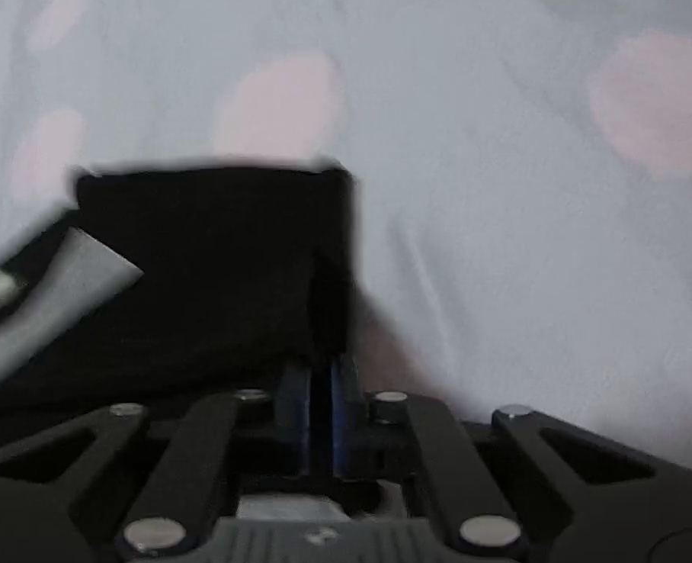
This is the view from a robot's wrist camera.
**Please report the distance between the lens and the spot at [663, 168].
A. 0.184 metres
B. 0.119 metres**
A

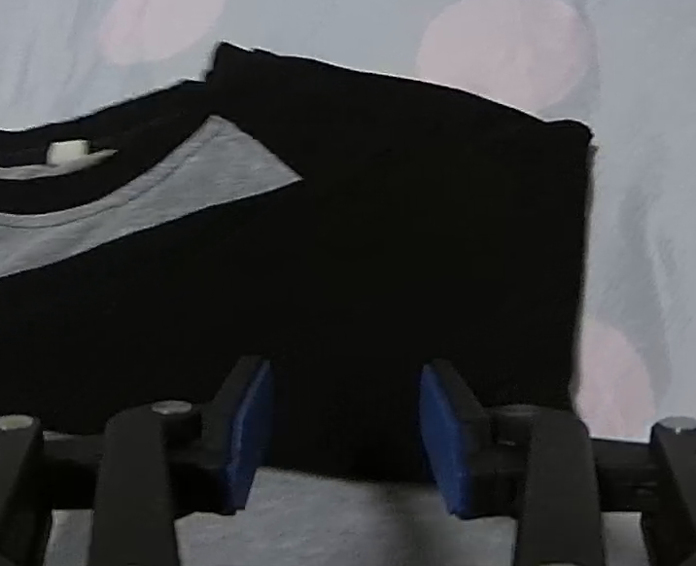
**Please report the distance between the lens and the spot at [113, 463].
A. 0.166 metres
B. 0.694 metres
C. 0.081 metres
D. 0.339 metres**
C

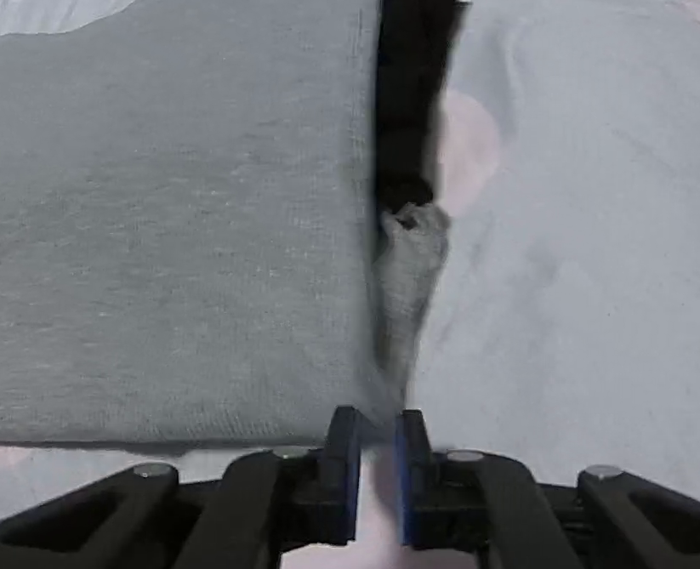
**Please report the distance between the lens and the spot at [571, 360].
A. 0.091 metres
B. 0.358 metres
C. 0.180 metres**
C

